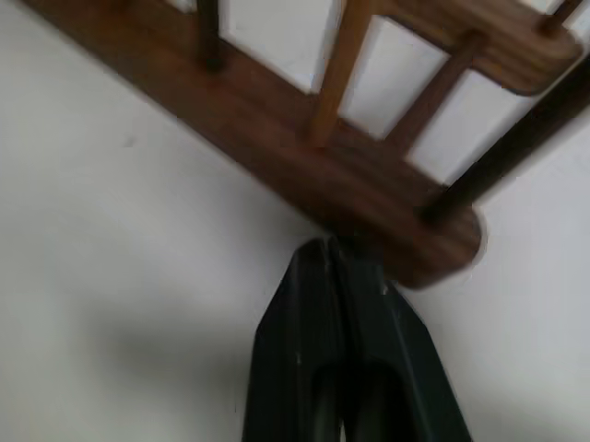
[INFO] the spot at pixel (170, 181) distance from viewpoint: 0.114 m
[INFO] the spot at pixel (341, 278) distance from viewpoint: 0.072 m
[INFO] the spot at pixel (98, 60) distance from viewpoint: 0.128 m
